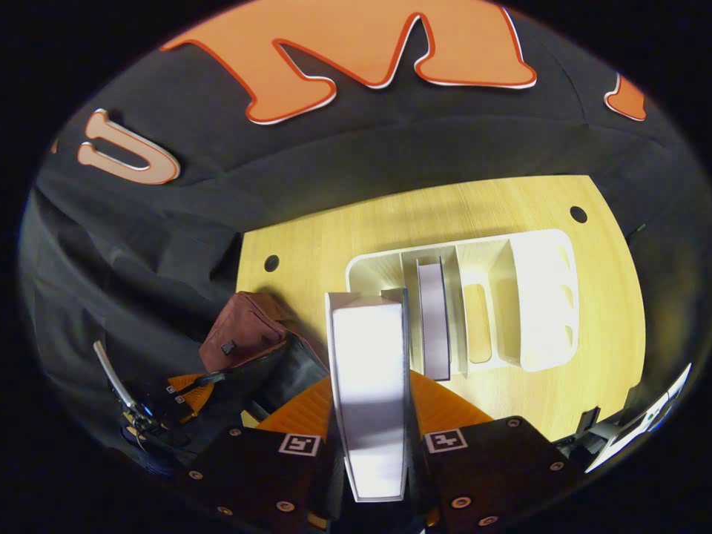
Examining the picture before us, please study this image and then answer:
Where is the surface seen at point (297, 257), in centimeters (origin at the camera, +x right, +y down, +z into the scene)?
(-15.6, -2.9, 63.0)

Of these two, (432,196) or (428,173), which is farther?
(432,196)

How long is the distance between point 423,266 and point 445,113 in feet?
0.781

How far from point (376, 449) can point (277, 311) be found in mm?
474

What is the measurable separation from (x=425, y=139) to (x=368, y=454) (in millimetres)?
414

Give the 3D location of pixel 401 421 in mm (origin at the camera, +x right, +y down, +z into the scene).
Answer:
(19, 77, 84)

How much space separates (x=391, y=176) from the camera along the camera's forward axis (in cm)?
45.8

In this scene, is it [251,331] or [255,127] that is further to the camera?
[251,331]

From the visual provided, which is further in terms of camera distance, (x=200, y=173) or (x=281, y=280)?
(x=281, y=280)

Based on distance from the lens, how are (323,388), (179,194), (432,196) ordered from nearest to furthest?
(323,388) → (179,194) → (432,196)

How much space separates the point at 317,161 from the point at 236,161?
0.139 metres

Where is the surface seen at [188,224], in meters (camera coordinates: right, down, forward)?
(-0.460, -0.135, 0.532)

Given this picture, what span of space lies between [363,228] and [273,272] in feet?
0.931

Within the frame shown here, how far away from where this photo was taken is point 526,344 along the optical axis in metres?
0.261

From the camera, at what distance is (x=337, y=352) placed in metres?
0.090

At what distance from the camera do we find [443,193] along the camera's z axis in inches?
21.97

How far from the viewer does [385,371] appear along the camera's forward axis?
0.087 meters

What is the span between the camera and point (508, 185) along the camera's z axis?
0.504m

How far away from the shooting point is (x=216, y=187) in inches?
15.84

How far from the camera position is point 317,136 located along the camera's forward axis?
297 mm

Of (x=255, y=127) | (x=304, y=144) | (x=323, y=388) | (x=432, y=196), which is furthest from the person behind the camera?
(x=432, y=196)

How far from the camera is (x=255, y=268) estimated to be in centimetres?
67.0

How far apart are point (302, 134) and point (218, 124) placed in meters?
0.125
